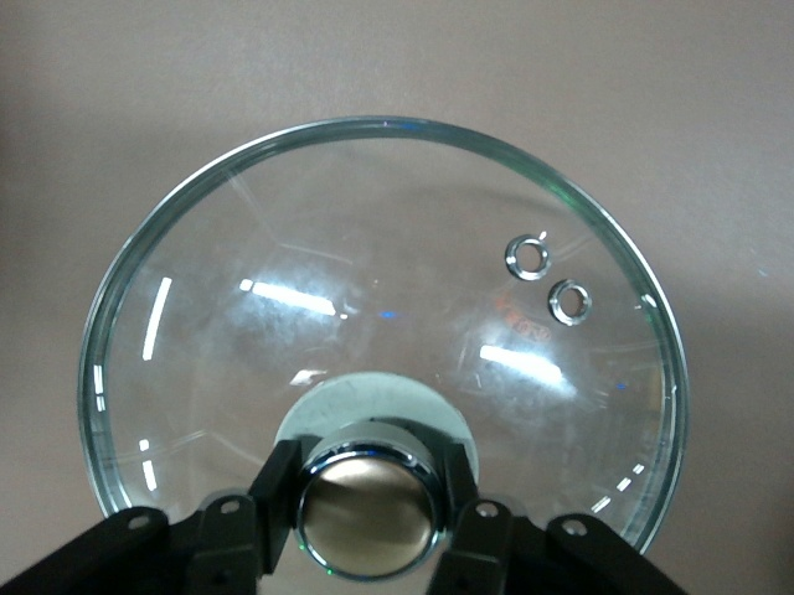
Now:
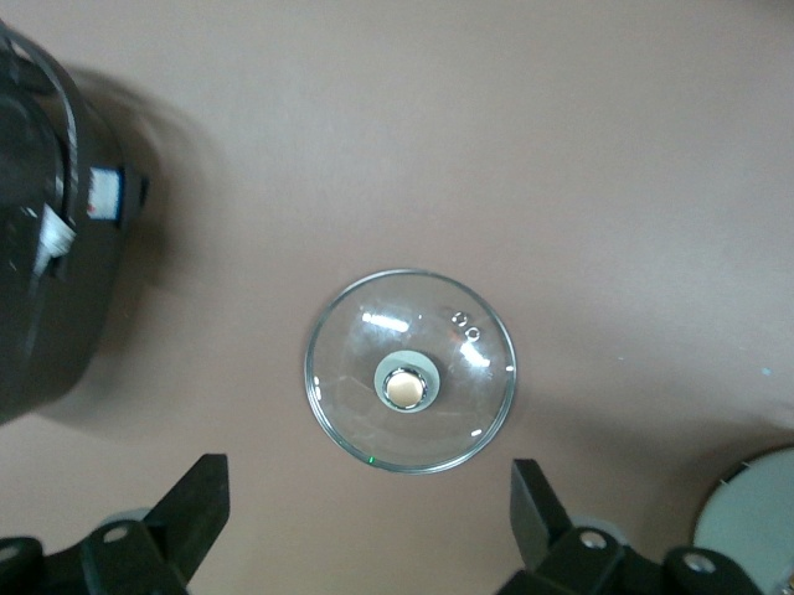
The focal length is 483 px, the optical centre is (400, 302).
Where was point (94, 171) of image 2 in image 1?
out of view
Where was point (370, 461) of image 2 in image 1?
hidden
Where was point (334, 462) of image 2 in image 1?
hidden
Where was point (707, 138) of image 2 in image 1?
out of view
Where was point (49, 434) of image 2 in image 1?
out of view
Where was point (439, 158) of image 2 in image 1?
out of view
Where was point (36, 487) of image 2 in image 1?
out of view
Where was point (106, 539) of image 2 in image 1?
on the gripper
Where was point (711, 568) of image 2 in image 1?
on the gripper
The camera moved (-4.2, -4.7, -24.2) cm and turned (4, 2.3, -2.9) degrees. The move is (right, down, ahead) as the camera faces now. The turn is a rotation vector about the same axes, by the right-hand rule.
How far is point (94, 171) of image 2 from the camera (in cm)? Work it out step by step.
Same point in image 1: out of view, so can't triangulate
Depth ≈ 43.1 cm
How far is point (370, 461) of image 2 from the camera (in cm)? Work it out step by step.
Same point in image 1: hidden, so can't triangulate
Depth ≈ 57.7 cm
